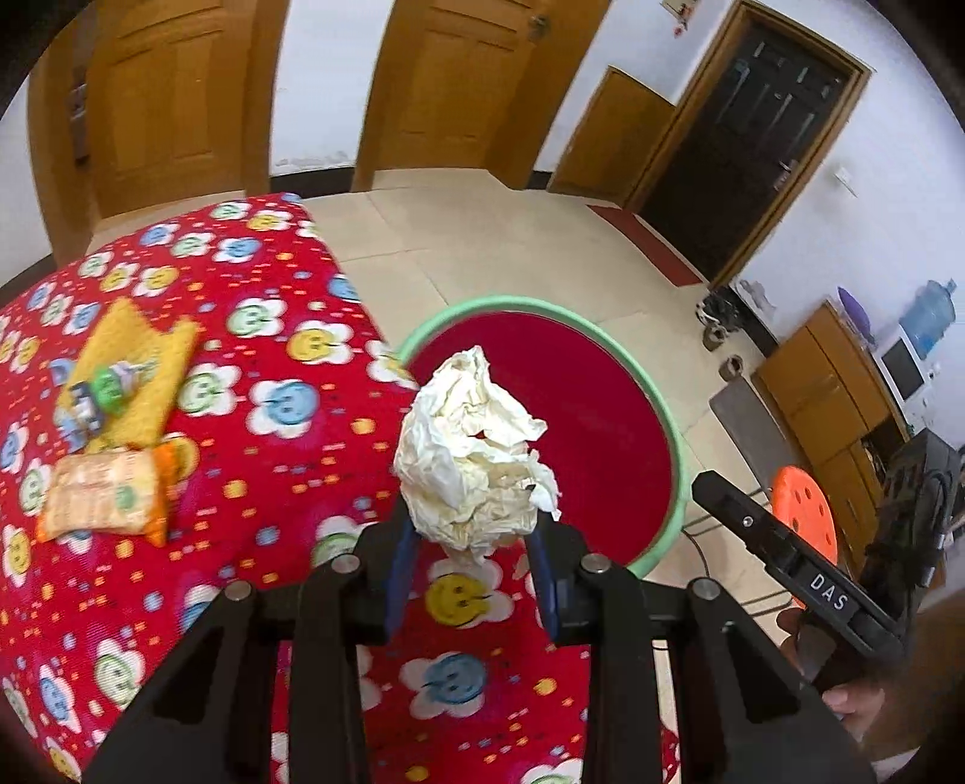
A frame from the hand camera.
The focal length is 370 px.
For the paper wad at (470, 474), the width is 5 cm.
The paper wad at (470, 474) has a depth from the camera of 10 cm.
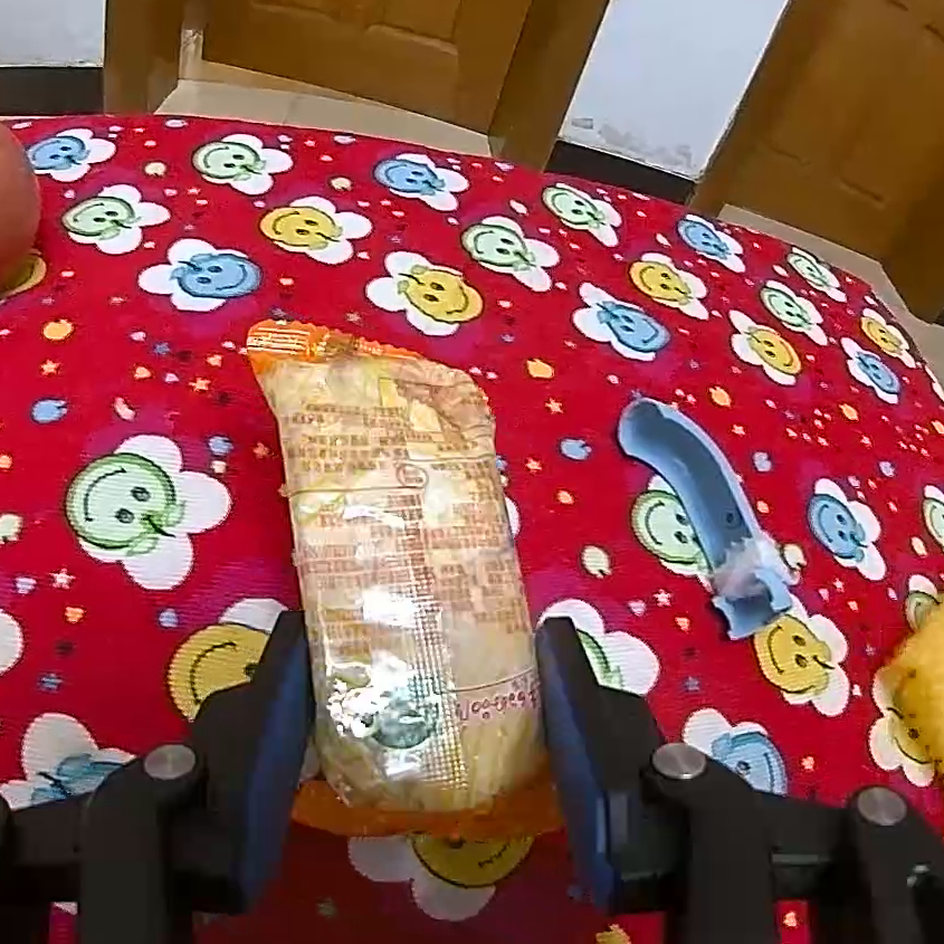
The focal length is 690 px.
For the snack packet at (427, 693), the width is 4 cm.
The snack packet at (427, 693) has a depth from the camera of 10 cm.
